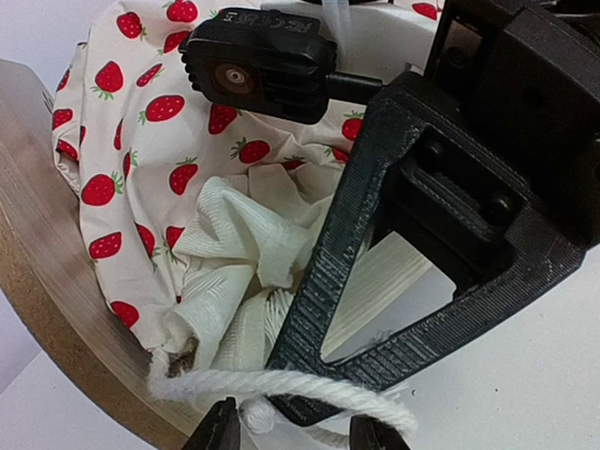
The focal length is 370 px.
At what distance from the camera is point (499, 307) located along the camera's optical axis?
7.3 centimetres

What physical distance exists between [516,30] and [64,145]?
0.193 metres

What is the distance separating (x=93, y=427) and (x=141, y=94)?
0.299 metres

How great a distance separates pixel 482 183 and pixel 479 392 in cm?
16.2

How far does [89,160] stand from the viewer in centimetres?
14.3

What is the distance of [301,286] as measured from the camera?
0.266 ft

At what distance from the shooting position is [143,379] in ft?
0.321

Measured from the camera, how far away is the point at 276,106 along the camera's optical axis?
129mm

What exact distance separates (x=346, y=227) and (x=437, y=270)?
204 millimetres

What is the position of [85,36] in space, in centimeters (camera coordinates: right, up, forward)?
(-25.9, 22.9, 36.2)

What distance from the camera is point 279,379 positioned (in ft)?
0.246

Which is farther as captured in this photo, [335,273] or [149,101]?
[149,101]

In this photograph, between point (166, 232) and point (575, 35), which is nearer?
point (575, 35)

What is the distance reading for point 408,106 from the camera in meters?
0.083

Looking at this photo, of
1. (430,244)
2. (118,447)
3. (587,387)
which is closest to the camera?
(430,244)

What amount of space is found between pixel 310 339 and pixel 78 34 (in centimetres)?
46.3

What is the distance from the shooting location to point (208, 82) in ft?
0.416

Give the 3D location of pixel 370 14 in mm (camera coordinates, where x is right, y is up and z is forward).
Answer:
(23, 68, 106)

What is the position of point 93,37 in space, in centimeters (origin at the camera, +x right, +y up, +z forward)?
(-10.2, 9.3, 15.0)

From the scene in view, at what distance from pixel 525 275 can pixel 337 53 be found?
0.298 ft

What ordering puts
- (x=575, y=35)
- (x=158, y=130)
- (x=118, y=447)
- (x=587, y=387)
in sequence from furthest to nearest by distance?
1. (x=118, y=447)
2. (x=587, y=387)
3. (x=158, y=130)
4. (x=575, y=35)

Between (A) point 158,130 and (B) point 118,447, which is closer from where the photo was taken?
(A) point 158,130

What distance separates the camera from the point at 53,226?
105 millimetres
